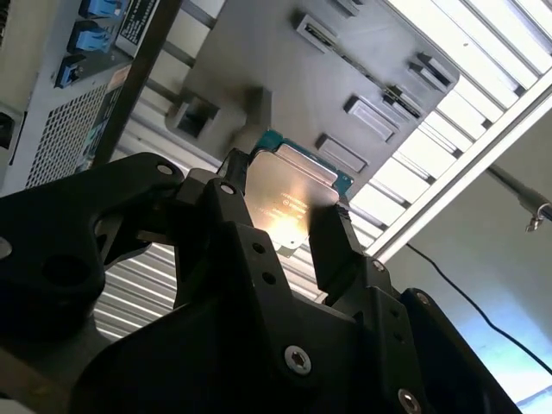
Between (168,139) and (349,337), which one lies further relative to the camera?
(168,139)

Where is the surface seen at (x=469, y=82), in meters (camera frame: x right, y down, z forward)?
(0.193, -0.123, 0.336)

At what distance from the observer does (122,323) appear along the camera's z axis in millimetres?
510

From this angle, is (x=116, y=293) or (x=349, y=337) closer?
(x=349, y=337)

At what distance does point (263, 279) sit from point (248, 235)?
15 mm

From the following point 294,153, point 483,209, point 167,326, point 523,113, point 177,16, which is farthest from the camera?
point 483,209

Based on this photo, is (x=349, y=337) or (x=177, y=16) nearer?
(x=349, y=337)

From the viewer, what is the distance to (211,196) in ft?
0.338

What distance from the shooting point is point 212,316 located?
0.073 metres

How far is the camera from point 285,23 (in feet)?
0.987

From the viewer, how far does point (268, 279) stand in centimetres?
8.0

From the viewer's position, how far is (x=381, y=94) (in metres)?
0.333

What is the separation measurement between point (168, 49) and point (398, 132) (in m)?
0.240

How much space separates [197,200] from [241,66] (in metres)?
0.248

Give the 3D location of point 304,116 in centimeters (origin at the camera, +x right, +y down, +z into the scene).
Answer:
(3.0, -9.1, 34.3)

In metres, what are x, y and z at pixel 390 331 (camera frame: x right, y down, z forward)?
(0.028, 0.030, 0.082)

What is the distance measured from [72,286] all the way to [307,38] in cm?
28.1

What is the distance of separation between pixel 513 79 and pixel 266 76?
245 mm

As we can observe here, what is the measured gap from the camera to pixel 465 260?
1.558 metres

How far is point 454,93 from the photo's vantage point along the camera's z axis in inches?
13.42

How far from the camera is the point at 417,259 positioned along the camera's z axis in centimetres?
155.1

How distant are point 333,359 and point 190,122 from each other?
0.932 feet

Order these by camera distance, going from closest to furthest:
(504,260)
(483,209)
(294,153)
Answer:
(294,153), (483,209), (504,260)
